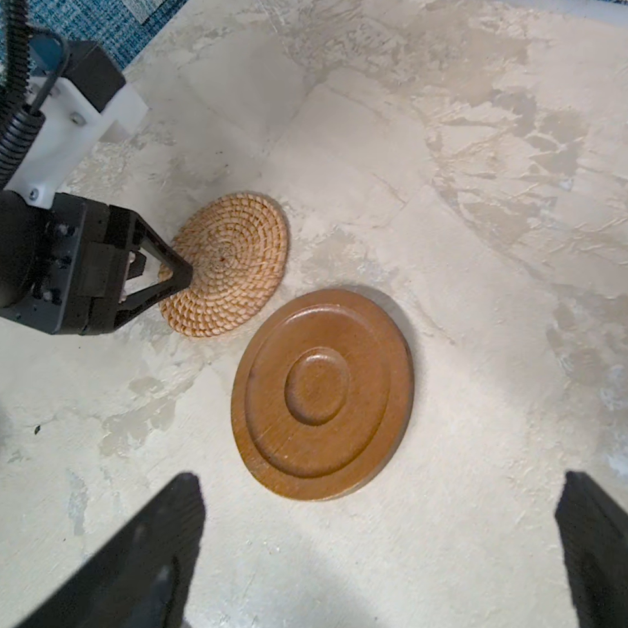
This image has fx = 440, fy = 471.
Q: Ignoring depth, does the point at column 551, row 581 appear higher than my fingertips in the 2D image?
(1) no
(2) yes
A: 1
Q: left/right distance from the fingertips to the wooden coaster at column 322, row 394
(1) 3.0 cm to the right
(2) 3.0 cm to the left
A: 2
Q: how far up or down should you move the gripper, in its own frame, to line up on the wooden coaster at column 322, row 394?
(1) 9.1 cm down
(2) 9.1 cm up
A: 1
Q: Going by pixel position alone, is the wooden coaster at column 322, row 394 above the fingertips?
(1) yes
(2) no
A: 1
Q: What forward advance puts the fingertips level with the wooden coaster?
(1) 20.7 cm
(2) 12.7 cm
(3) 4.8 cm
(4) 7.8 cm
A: 2
